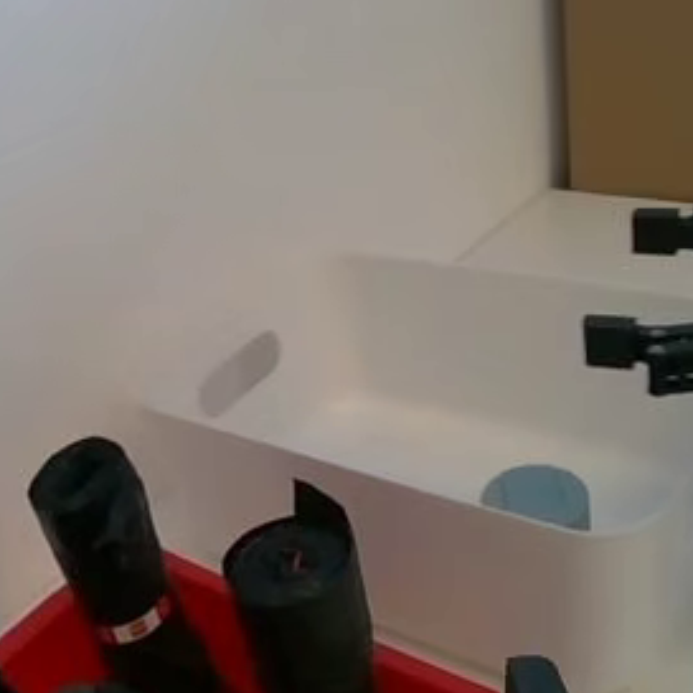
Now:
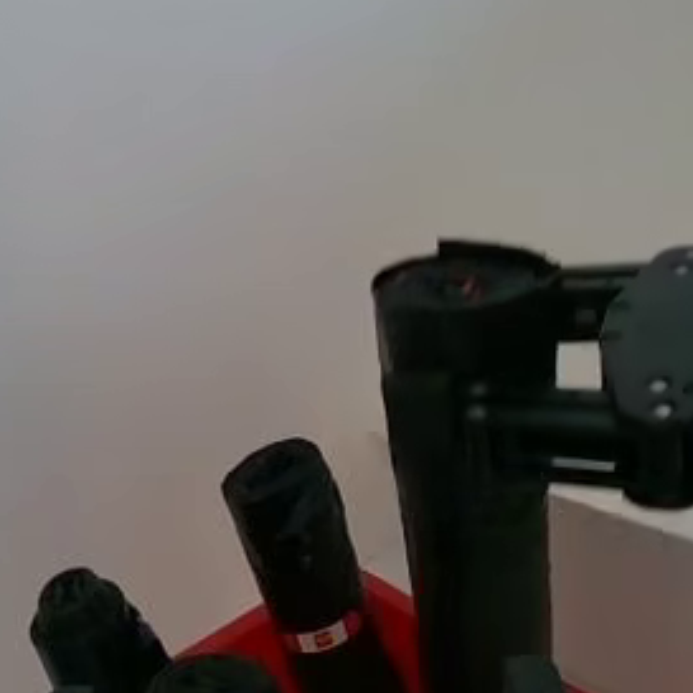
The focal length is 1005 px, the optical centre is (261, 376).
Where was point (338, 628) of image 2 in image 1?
[152, 615]
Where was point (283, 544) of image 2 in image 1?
[101, 549]
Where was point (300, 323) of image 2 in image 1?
[56, 298]
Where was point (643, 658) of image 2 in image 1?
[418, 599]
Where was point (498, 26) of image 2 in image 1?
out of view
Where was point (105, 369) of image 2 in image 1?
out of view
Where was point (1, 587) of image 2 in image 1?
out of view
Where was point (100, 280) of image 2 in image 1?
out of view
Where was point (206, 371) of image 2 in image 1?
out of view
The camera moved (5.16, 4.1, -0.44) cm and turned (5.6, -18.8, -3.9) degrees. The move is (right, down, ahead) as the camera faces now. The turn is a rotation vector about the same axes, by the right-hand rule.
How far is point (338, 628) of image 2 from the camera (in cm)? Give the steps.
Match in image 1: (152, 615)
Lens distortion: small
With the camera's turn undone = (152, 615) rotated by (-5.6, 18.8, 3.9) degrees = (467, 730)
Shift in x = 467 - 338 = 129 px
Pixels from centre = 467 - 261 = 206 px
Depth = (focal length × move right - pixels from centre × move ahead) / shift = (1005 × 5.16 - 206 × (-0.44)) / 129 = (5185.8 - (-90.64)) / 129 = 5276.44 / 129 = 40.9 cm
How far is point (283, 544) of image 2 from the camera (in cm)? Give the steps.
Match in image 1: (101, 549)
Lens distortion: small
With the camera's turn undone = (101, 549) rotated by (-5.6, 18.8, 3.9) degrees = (419, 653)
Shift in x = 419 - 283 = 136 px
Pixels from centre = 419 - 261 = 158 px
Depth = (focal length × move right - pixels from centre × move ahead) / shift = (1005 × 5.16 - 158 × (-0.44)) / 136 = (5185.8 - (-69.52)) / 136 = 5255.32 / 136 = 38.6 cm
